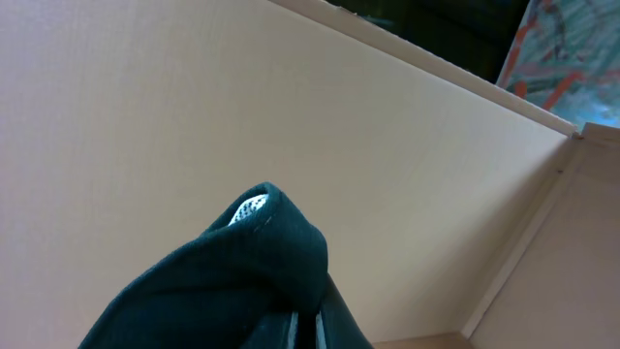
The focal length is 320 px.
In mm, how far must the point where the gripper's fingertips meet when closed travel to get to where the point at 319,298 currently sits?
21

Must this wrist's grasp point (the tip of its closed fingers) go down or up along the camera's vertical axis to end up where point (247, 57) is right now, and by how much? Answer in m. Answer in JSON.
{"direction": "up", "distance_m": 0.217}

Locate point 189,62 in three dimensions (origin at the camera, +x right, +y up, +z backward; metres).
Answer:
(-0.180, 0.167, -0.464)

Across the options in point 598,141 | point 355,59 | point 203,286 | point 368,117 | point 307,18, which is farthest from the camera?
point 598,141

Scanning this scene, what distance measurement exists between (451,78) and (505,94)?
17.4 centimetres

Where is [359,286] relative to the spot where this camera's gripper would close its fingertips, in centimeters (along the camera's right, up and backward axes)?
(12.7, -25.0, -70.7)

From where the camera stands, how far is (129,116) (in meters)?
0.462

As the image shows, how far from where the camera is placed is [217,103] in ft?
1.637

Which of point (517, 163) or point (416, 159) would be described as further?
point (517, 163)

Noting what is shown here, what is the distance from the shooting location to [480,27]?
256.2cm

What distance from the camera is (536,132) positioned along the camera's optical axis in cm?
82.0

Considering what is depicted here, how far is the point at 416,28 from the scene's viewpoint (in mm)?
2390

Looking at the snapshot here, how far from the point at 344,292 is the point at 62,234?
59.7 cm

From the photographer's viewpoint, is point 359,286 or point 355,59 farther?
point 359,286

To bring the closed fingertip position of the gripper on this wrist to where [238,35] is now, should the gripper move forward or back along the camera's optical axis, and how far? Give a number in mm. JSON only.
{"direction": "forward", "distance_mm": 379}

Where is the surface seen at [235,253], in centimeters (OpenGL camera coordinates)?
(-2.0, -2.1, -8.3)

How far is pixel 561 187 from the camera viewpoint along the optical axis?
2.972 ft

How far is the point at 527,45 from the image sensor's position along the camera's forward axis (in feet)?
8.331

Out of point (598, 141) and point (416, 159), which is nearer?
point (416, 159)

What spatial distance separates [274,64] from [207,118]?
13.9 centimetres

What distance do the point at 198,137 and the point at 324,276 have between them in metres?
0.470

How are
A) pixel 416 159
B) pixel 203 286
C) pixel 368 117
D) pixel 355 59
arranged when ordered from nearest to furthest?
1. pixel 203 286
2. pixel 355 59
3. pixel 368 117
4. pixel 416 159

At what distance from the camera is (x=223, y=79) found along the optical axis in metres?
0.489

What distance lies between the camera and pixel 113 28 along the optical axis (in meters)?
0.417

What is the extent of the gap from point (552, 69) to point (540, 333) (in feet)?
7.342

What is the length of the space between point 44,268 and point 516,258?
1.187 m

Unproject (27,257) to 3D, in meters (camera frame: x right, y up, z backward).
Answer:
(-0.439, -0.127, -0.483)
